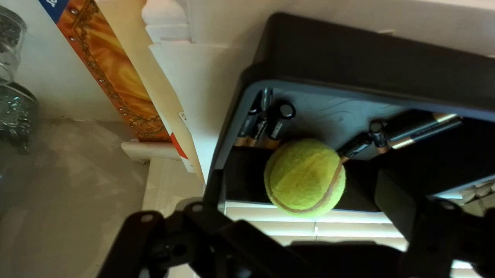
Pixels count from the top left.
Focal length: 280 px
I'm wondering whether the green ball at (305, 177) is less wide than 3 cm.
No
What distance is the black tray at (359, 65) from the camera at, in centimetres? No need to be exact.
11
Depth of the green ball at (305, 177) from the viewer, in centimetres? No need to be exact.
20
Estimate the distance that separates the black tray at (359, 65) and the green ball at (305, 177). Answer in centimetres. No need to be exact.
11
